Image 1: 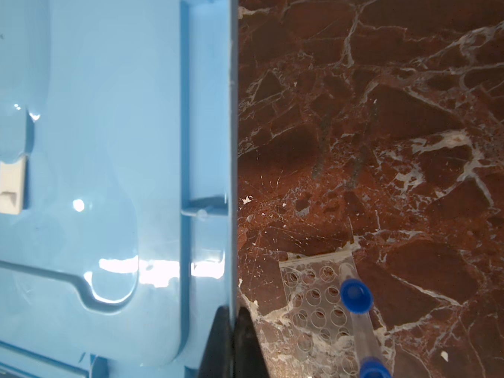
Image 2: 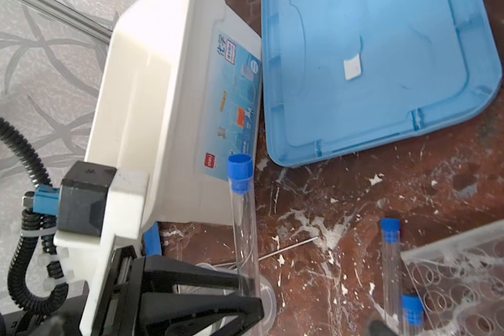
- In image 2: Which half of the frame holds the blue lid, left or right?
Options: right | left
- right
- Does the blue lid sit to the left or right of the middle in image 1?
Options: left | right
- right
